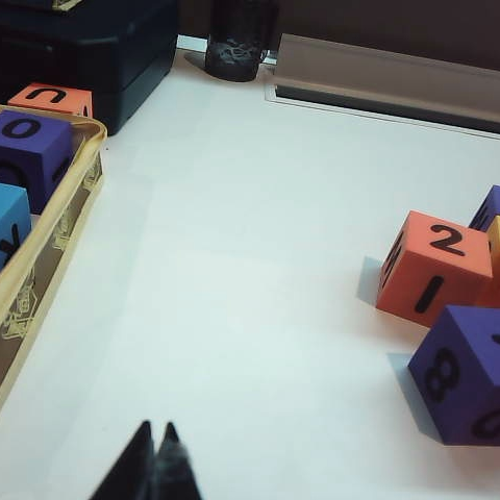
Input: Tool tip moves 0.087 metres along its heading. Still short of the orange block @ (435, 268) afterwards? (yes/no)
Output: yes
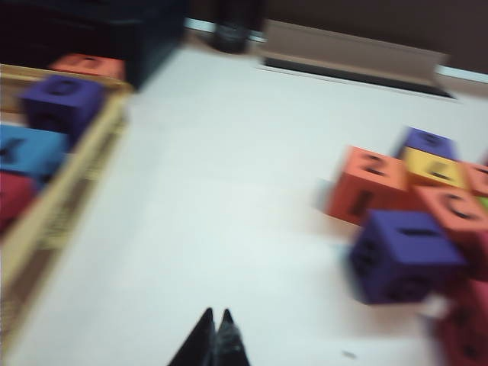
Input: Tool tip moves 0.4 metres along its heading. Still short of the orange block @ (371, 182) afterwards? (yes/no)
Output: no
